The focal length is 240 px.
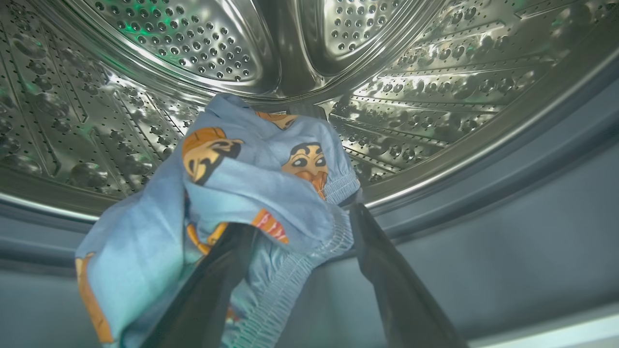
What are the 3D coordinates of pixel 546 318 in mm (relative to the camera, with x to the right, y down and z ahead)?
(84, 53, 79)

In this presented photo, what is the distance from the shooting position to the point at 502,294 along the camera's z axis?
0.092m

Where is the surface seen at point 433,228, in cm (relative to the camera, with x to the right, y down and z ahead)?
(6.7, 3.2, 12.6)

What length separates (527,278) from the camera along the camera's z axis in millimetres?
86

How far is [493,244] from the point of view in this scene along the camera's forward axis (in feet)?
0.328

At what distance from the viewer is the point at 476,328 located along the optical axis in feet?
0.310

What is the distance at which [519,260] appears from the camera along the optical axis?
91 millimetres

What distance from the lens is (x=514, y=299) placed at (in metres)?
0.088

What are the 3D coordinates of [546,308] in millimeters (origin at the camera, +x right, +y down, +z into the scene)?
(85, 50, 79)

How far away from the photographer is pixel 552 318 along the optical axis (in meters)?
0.077

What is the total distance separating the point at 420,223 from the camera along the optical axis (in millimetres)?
133

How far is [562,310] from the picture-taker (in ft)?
0.248
